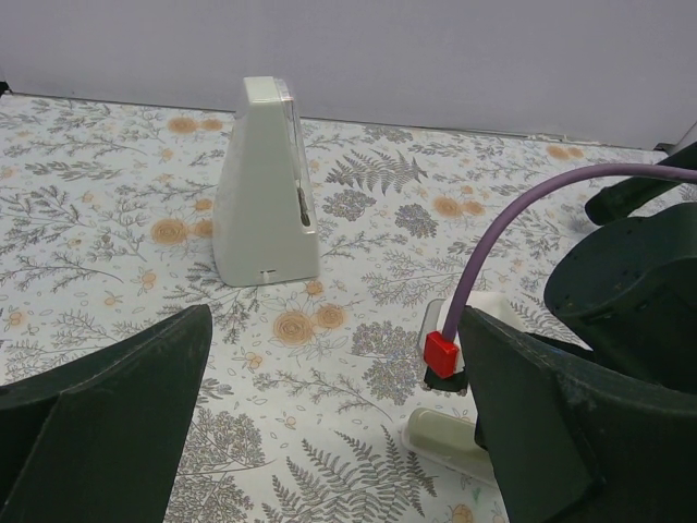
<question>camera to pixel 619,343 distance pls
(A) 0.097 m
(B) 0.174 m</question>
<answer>(B) 0.174 m</answer>
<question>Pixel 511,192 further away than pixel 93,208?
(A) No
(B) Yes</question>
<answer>(B) Yes</answer>
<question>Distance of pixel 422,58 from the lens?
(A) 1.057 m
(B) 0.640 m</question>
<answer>(B) 0.640 m</answer>
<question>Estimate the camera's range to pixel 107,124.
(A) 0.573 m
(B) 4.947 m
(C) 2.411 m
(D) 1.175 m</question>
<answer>(A) 0.573 m</answer>
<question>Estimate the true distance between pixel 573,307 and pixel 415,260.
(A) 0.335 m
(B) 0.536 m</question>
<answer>(A) 0.335 m</answer>
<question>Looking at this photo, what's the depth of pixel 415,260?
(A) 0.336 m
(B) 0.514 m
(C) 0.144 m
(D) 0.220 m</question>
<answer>(B) 0.514 m</answer>
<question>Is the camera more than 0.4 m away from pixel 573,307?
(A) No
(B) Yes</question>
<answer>(A) No</answer>
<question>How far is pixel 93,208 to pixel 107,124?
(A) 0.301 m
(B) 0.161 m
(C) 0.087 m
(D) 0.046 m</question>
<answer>(B) 0.161 m</answer>
